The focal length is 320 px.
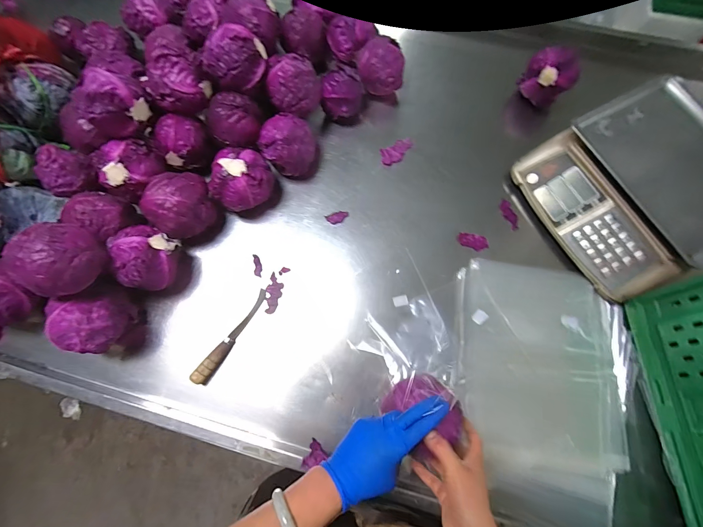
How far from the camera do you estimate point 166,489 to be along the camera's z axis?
1197mm

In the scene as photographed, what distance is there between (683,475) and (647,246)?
373 mm

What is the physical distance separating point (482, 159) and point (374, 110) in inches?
11.00

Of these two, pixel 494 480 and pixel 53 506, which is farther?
pixel 53 506

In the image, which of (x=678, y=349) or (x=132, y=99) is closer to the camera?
(x=678, y=349)

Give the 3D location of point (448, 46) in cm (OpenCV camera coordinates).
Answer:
(24.3, -54.4, 80.5)

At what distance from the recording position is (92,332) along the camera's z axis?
52.2 centimetres

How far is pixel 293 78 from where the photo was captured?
0.620 meters

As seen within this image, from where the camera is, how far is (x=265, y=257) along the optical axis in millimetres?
665

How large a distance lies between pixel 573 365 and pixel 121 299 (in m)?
0.846

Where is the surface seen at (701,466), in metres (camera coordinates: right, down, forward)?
(0.529, 0.307, 0.486)

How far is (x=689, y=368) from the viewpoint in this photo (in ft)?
1.663

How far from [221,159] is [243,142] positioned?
0.075m

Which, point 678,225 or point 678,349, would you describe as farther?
point 678,225

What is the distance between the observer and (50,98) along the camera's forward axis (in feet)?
2.106

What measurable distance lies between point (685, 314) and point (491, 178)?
1.343 ft

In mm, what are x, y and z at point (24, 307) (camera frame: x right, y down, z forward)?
(-592, 79, 582)

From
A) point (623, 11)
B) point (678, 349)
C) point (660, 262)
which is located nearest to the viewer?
point (678, 349)

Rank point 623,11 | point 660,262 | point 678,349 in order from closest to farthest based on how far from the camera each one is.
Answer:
point 678,349, point 660,262, point 623,11

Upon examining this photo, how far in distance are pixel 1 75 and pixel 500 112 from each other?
1048mm

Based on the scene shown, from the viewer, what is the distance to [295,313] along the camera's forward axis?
2.092 ft

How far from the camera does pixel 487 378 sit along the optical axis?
0.583 meters

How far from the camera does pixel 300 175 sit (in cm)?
71.7
